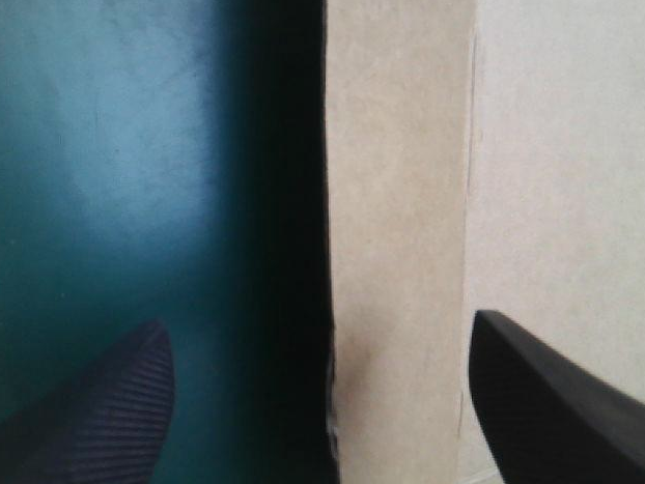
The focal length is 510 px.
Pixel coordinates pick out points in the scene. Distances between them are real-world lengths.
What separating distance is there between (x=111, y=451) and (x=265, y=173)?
0.097 meters

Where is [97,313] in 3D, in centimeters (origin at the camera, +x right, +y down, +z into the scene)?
(-6.4, 2.0, 14.8)

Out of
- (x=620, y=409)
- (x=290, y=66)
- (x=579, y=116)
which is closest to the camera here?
(x=620, y=409)

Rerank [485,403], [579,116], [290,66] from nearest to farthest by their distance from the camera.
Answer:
[485,403]
[290,66]
[579,116]

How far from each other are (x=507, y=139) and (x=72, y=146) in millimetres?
164

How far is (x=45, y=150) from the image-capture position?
13.8cm

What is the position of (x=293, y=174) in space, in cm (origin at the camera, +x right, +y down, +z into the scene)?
(-1.0, -2.3, 17.0)

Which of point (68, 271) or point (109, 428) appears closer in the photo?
point (109, 428)

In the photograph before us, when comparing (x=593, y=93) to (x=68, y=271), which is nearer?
(x=68, y=271)

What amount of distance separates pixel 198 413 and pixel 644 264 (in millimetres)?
238

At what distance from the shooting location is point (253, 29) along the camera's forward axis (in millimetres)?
156

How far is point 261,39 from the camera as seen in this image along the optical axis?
158 mm

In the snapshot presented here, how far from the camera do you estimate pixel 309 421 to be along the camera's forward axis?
0.615ft

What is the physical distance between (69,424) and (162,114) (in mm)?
95

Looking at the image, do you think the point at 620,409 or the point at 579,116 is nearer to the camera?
the point at 620,409

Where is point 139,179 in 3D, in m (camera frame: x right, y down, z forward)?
(-0.053, -0.018, 0.147)

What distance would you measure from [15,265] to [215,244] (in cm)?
5.4

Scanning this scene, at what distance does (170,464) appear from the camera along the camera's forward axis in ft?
0.542

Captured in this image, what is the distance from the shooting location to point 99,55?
0.137m

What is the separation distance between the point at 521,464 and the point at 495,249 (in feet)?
0.435

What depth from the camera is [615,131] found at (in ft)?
0.812

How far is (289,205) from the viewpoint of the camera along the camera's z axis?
0.171 m

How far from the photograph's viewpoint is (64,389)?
8.7 centimetres
